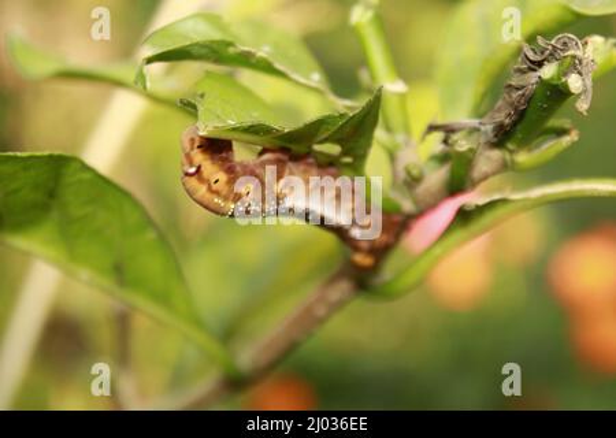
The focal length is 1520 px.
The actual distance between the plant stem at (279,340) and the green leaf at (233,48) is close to 3 inches.
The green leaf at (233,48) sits 13 inches from the camera.
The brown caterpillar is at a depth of 12 inches.
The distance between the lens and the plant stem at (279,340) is 15 inches.
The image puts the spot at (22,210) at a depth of 14 inches.
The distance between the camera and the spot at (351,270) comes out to 14 inches.
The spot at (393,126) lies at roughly 14 inches from the camera.
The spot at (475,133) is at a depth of 13 inches.
